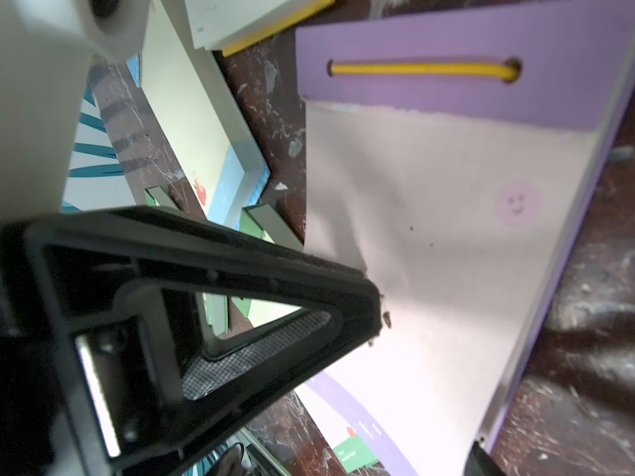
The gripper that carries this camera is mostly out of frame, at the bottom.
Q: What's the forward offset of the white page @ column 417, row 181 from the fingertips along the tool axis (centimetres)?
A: 3.3 centimetres
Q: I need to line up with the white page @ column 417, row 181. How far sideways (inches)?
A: 0.7 inches to the right
